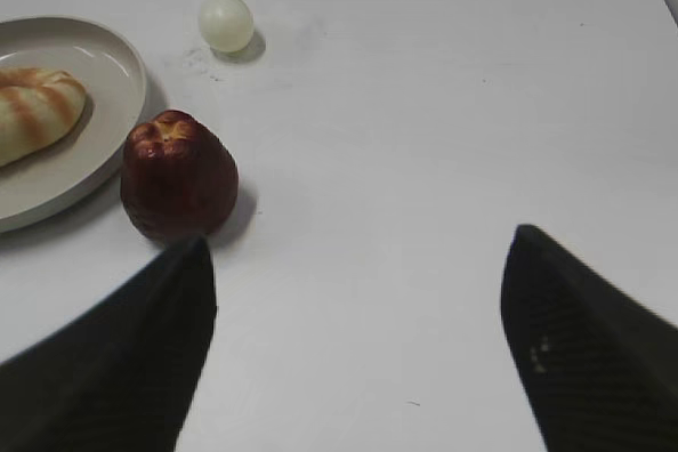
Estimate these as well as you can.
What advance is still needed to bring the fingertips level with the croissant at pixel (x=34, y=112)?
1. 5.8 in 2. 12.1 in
2
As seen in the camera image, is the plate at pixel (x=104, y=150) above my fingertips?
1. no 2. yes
2
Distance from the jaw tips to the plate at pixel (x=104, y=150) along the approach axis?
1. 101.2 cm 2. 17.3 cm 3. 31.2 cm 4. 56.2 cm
3
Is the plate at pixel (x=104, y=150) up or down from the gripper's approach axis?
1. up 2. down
2
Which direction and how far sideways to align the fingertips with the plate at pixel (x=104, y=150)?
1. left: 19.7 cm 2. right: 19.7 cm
1
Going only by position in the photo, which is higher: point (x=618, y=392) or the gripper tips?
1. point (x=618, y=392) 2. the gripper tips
2
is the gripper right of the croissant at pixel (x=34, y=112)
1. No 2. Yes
2
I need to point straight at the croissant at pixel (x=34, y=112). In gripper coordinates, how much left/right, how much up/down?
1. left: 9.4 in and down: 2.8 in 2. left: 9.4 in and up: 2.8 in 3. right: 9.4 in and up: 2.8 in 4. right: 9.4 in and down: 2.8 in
1
